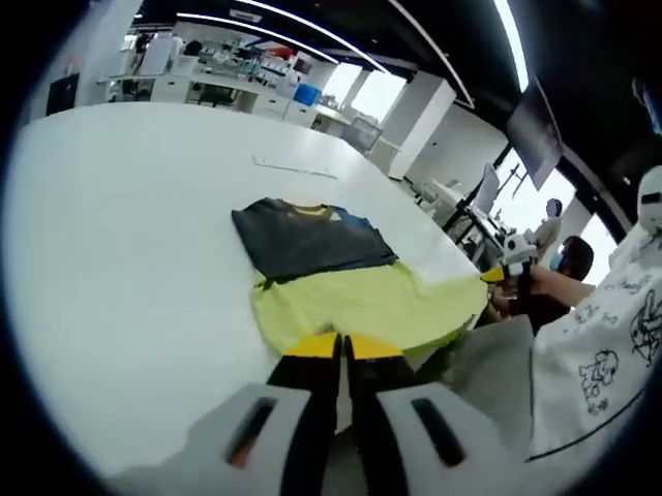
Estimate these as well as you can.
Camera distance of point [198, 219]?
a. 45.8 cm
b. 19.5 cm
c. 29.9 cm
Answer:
c
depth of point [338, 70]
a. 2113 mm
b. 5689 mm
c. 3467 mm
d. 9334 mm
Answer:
b
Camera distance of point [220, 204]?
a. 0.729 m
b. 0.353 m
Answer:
b
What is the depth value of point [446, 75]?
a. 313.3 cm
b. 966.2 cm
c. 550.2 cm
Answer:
a
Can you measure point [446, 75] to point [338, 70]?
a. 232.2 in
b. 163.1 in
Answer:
b
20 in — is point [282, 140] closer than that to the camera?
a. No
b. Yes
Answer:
a
